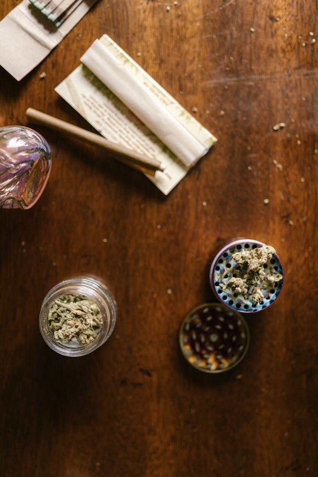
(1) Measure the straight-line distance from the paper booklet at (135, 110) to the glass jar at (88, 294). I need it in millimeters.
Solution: ~134mm
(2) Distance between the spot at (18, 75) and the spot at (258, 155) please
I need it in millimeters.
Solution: ~181mm
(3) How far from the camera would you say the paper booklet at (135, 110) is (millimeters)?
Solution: ~364mm
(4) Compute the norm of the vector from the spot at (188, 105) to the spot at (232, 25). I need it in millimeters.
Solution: ~65mm
